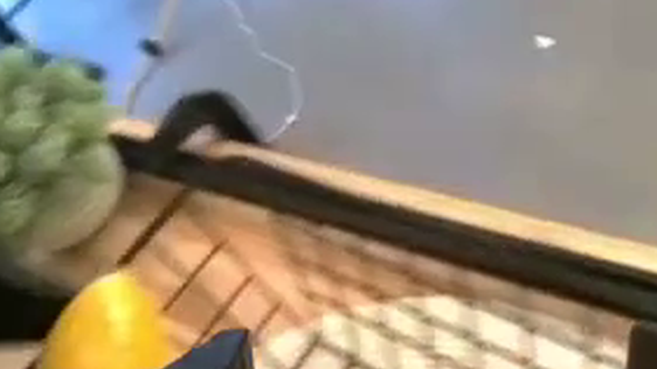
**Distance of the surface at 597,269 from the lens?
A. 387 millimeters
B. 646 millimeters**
A. 387 millimeters

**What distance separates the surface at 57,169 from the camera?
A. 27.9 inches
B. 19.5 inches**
B. 19.5 inches

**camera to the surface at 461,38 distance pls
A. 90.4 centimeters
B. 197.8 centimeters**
B. 197.8 centimeters

